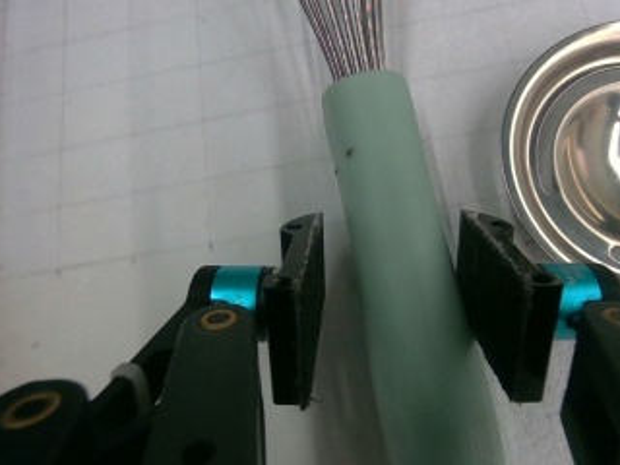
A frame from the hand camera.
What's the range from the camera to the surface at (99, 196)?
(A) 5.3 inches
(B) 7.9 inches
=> A
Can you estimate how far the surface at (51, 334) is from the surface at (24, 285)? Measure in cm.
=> 1.8 centimetres
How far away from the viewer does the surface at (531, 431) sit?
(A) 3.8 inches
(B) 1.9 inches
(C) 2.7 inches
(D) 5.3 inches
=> A
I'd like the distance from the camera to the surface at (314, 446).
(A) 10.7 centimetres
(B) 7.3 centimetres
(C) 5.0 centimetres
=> A
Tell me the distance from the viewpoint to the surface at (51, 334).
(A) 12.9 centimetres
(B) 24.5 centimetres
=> A
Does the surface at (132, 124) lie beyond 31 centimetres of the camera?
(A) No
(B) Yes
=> A
